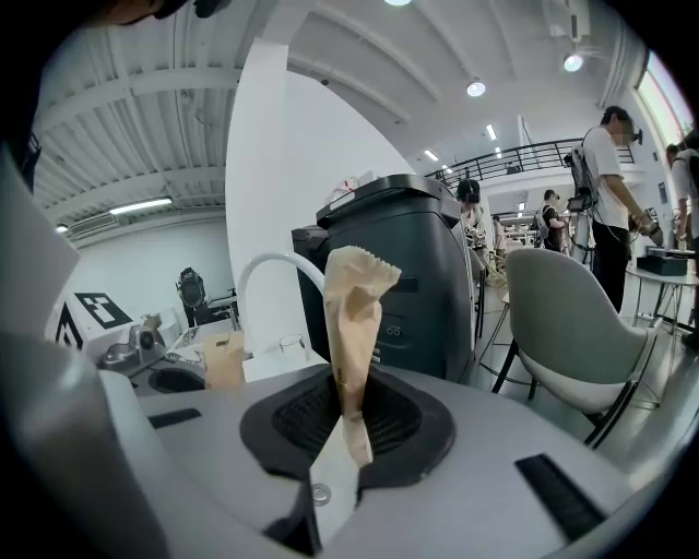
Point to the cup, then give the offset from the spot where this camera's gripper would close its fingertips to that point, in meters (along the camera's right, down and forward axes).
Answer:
(289,345), offset (-0.184, 0.146, 0.371)

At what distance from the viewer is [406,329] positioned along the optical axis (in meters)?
0.512

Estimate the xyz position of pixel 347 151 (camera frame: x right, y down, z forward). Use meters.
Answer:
(-0.048, -1.731, 1.856)

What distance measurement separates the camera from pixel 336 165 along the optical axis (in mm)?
1759

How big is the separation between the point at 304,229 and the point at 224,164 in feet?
7.964

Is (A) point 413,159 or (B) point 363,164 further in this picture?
(A) point 413,159

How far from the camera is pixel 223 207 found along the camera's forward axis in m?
2.869

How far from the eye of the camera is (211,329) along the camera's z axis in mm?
957

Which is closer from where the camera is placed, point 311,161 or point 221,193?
point 311,161

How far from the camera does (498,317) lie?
1518mm

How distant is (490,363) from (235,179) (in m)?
1.774

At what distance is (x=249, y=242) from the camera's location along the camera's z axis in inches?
20.99

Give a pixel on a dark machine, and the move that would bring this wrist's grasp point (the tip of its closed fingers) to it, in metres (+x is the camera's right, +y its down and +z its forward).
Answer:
(411, 273), offset (0.185, -0.077, 0.370)

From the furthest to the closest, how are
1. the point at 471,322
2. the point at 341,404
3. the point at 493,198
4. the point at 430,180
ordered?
1. the point at 493,198
2. the point at 471,322
3. the point at 430,180
4. the point at 341,404

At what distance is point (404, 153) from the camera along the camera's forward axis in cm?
494.7

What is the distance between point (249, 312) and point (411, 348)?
1.904ft

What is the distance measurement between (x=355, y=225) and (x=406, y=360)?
20.37 inches

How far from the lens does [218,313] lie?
1.300 meters

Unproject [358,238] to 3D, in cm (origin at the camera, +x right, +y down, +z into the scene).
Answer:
(2.7, -15.6, 58.7)
